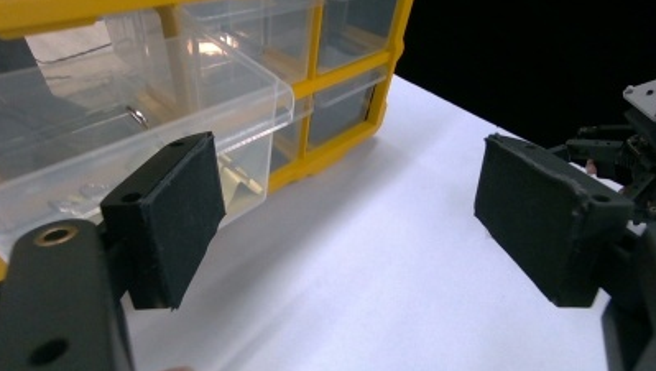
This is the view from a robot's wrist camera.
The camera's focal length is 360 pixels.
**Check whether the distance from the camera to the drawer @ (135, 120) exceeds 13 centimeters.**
yes

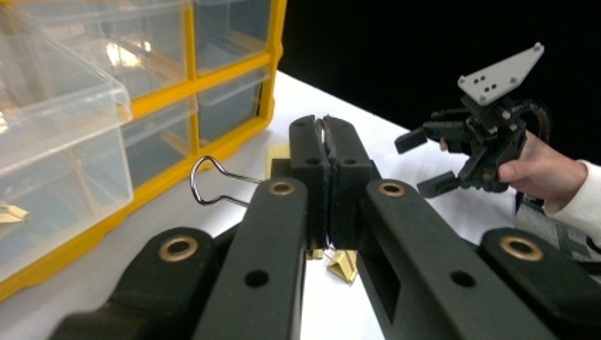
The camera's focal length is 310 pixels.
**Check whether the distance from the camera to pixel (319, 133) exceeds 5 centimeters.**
yes

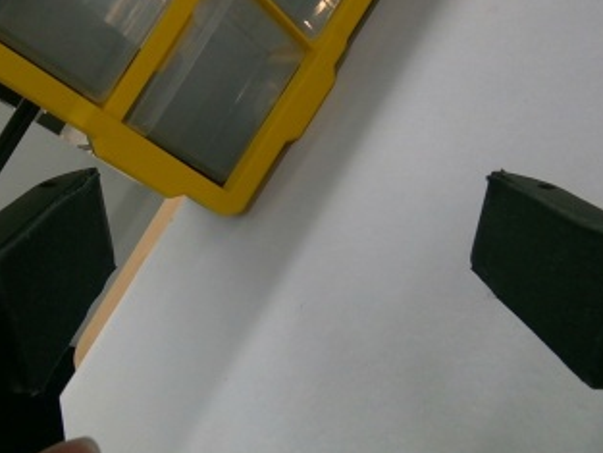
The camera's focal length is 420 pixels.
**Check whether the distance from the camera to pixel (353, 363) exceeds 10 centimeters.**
yes

